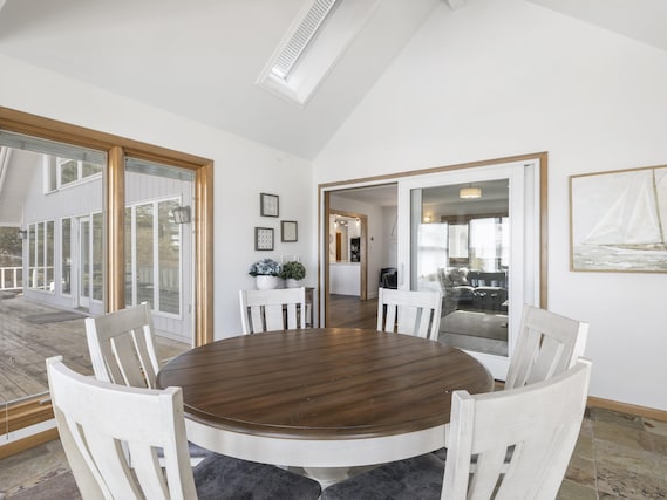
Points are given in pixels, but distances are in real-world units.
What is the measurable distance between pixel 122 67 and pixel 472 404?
297 centimetres

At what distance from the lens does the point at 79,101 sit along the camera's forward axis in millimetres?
2463

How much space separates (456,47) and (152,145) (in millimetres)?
2968

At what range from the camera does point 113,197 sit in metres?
2.75

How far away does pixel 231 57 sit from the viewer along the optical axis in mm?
2859

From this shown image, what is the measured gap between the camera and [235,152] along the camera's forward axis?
362 centimetres

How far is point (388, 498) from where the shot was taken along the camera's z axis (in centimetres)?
111

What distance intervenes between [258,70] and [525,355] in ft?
9.57

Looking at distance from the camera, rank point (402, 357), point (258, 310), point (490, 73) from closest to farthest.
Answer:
point (402, 357) → point (258, 310) → point (490, 73)

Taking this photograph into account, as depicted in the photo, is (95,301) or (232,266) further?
(232,266)

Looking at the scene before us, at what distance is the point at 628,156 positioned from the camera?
2682 mm

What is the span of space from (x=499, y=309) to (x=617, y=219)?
1.19m

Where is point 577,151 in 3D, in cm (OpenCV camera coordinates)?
(198, -80, 289)

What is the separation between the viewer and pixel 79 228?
8.67 feet

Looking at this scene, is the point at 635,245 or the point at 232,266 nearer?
the point at 635,245

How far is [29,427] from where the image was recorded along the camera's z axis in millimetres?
2263

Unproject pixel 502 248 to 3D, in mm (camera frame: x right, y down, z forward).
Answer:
(1581, -11, 3328)

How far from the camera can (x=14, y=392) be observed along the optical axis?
2.31m

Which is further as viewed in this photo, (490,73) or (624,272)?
(490,73)

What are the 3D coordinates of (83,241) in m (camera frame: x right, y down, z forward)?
(-1.85, -0.06, 2.66)

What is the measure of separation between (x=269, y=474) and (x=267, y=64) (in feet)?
9.85

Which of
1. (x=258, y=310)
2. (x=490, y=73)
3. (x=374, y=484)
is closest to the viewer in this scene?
(x=374, y=484)

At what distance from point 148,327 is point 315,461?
3.97 ft
